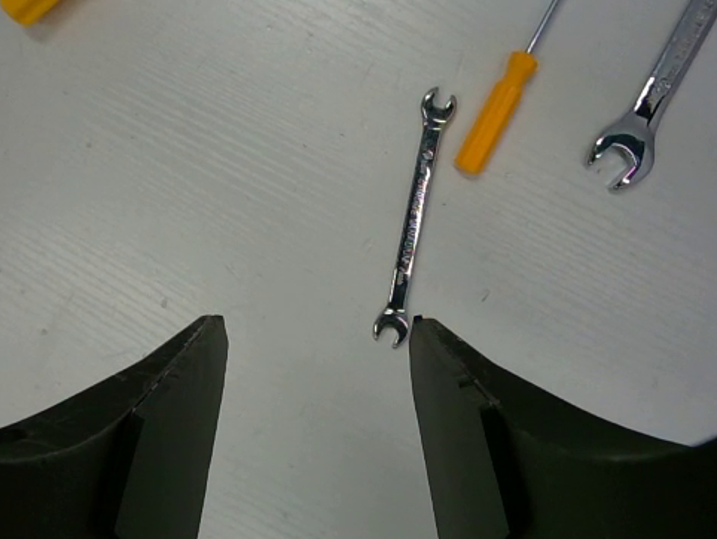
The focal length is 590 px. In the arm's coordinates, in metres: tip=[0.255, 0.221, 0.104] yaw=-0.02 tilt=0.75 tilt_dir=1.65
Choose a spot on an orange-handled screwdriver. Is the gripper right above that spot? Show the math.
Orange-handled screwdriver: pixel (499, 113)
Spot straight below the gripper: (341, 271)
Error right in the image ~ 0.063 m
Error up in the image ~ 0.063 m
Image right, in the arm's axes = (cos(yaw), sin(yaw)) = (cos(-0.02), sin(-0.02)) = (1.000, -0.020)
Image up, in the arm's axes = (-sin(yaw), cos(yaw)) = (0.020, 1.000)
Move = error right * image right + error up * image up = 0.063 * (1.000, -0.020) + 0.063 * (0.020, 1.000) = (0.064, 0.062) m
New position = tip + move = (0.255, 0.221) + (0.064, 0.062) = (0.319, 0.283) m
Length of the move = sqrt(0.064**2 + 0.062**2) = 0.089 m
Lined up (within 0.02 m)? 0.089 >= 0.02, so no
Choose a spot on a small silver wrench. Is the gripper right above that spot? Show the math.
Small silver wrench: pixel (415, 213)
Spot straight below the gripper: (341, 271)
Error right in the image ~ 0.032 m
Error up in the image ~ 0.025 m
Image right, in the arm's axes = (cos(yaw), sin(yaw)) = (cos(-0.02), sin(-0.02)) = (1.000, -0.020)
Image up, in the arm's axes = (-sin(yaw), cos(yaw)) = (0.020, 1.000)
Move = error right * image right + error up * image up = 0.032 * (1.000, -0.020) + 0.025 * (0.020, 1.000) = (0.033, 0.024) m
New position = tip + move = (0.255, 0.221) + (0.033, 0.024) = (0.288, 0.245) m
Length of the move = sqrt(0.033**2 + 0.024**2) = 0.041 m
Lined up (within 0.02 m)? 0.041 >= 0.02, so no
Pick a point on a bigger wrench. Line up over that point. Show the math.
Bigger wrench: pixel (677, 57)
Spot straight below the gripper: (341, 271)
Error right in the image ~ 0.131 m
Error up in the image ~ 0.084 m
Image right, in the arm's axes = (cos(yaw), sin(yaw)) = (cos(-0.02), sin(-0.02)) = (1.000, -0.020)
Image up, in the arm's axes = (-sin(yaw), cos(yaw)) = (0.020, 1.000)
Move = error right * image right + error up * image up = 0.131 * (1.000, -0.020) + 0.084 * (0.020, 1.000) = (0.133, 0.081) m
New position = tip + move = (0.255, 0.221) + (0.133, 0.081) = (0.388, 0.302) m
Length of the move = sqrt(0.133**2 + 0.081**2) = 0.156 m
Lined up before moving (within 0.02 m)? 0.156 >= 0.02, so no
